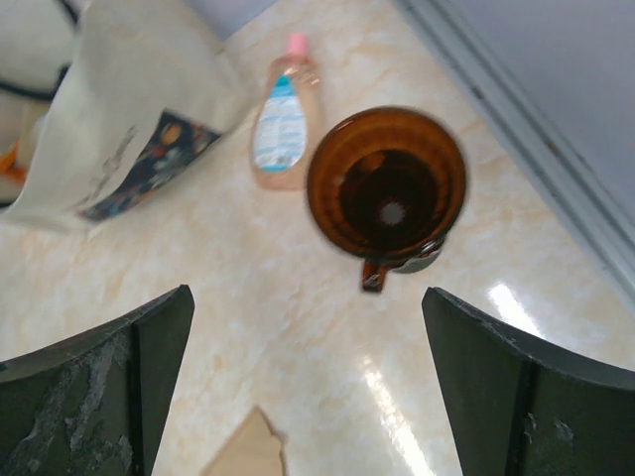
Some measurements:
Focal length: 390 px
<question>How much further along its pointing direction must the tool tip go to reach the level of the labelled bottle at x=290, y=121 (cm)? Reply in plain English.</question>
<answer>33.0 centimeters ahead.</answer>
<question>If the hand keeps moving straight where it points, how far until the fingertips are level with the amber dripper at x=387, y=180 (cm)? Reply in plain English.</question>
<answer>Approximately 15.6 centimeters.</answer>
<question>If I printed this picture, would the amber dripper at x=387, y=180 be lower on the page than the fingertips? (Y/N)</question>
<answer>N.</answer>
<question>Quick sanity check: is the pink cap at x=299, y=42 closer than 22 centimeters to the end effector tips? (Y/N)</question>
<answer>N</answer>
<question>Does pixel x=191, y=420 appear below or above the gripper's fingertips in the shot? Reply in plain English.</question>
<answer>Pixel x=191, y=420 appears below the gripper's fingertips in the shot.</answer>
